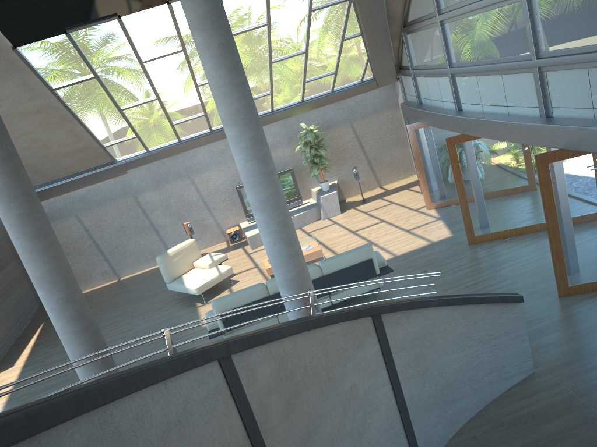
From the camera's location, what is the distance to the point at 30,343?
11.2 meters

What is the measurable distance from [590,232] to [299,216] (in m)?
7.58

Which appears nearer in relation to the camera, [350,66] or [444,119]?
[444,119]

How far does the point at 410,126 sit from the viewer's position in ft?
36.3

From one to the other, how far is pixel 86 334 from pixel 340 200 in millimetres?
9882

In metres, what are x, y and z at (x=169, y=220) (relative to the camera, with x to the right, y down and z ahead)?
(-3.40, -0.07, 13.67)

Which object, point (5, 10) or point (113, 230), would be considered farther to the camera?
point (113, 230)

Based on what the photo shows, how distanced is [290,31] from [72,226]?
302 inches

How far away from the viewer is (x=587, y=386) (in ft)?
17.1

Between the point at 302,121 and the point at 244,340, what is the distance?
11.4 metres

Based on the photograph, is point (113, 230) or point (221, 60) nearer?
point (221, 60)

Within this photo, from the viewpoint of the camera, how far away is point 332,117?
13.9 metres

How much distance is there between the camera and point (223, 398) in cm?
261

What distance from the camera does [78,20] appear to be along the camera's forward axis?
7.32 meters

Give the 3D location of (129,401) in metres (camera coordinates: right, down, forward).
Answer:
(-0.62, 0.66, 1.91)

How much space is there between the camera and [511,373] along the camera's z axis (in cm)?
548

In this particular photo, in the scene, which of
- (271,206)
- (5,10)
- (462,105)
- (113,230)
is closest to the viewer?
(271,206)

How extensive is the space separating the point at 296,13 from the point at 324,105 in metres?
3.95

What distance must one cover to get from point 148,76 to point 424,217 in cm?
627

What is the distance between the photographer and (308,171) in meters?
14.1

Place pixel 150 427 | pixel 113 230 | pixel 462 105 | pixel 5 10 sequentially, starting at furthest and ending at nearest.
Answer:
pixel 113 230, pixel 462 105, pixel 5 10, pixel 150 427

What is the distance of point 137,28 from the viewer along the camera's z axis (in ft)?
26.0

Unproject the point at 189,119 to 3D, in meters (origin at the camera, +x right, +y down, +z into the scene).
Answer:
(-2.35, -2.27, 11.20)
